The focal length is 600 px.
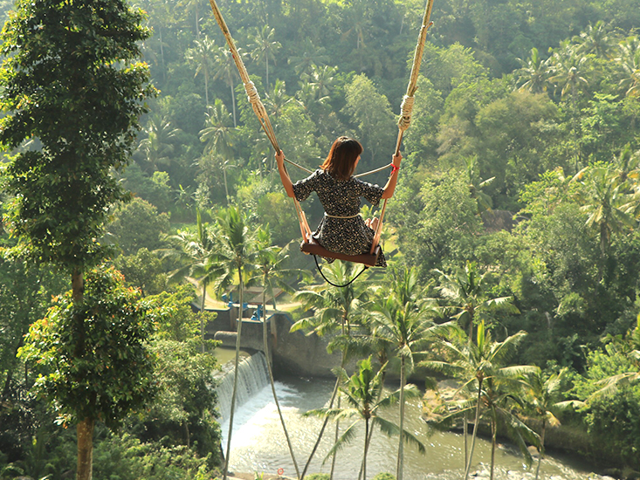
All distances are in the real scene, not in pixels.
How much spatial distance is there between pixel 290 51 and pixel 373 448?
50553mm

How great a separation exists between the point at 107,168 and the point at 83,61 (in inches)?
84.4

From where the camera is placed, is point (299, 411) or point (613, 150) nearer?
point (299, 411)

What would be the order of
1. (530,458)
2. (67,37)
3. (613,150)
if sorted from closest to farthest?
(67,37)
(530,458)
(613,150)

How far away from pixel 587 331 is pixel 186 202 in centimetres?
3718

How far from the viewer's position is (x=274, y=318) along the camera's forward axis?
126ft

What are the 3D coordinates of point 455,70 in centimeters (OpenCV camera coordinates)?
(1346, -1688, 5928)

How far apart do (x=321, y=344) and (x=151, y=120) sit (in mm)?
34184

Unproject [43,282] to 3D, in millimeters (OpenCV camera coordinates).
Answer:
(-9491, 1454, 20843)

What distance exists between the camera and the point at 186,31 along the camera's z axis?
7227cm

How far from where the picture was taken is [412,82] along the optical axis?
21.8 feet

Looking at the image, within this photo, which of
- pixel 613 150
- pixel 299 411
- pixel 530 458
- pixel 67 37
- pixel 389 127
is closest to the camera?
pixel 67 37

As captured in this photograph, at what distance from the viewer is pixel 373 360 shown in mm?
39887

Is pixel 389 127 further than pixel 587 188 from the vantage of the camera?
Yes

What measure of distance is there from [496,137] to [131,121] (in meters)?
40.7

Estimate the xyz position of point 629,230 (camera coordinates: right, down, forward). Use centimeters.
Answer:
(2084, -62, 3989)

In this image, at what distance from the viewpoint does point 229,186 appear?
57.4 metres

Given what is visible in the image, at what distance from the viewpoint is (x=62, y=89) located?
38.4 feet

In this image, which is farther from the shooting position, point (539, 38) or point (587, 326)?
point (539, 38)

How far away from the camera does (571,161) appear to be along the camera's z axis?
47873 mm

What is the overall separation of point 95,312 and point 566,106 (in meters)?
49.8

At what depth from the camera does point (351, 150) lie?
6.14 metres

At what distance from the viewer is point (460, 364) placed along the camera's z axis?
847 inches
